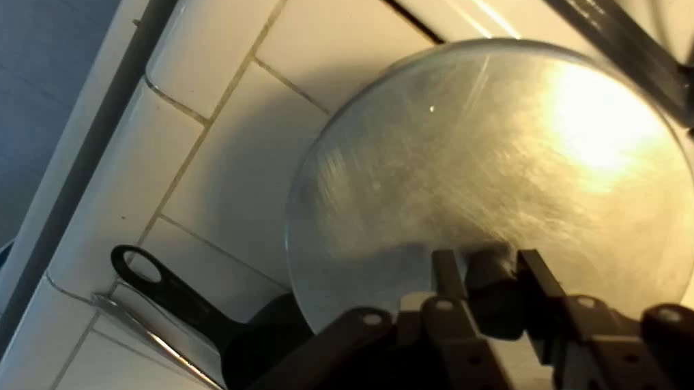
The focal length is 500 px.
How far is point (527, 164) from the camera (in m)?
0.173
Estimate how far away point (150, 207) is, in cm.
29.2
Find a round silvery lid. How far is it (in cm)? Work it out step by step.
Pixel: (429, 171)
Opposite edges: (290, 190), (691, 171)
Span in the image = sqrt((691 - 290)^2 + (190 - 171)^2) = 401 px
Actual span: about 14.4 cm
Distance from the camera = focal length * actual span / span in the image = 500 * 14.4 / 401 = 18.0 cm
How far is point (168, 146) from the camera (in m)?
0.272
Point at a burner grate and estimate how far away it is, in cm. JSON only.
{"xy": [628, 36], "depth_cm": 24.5}
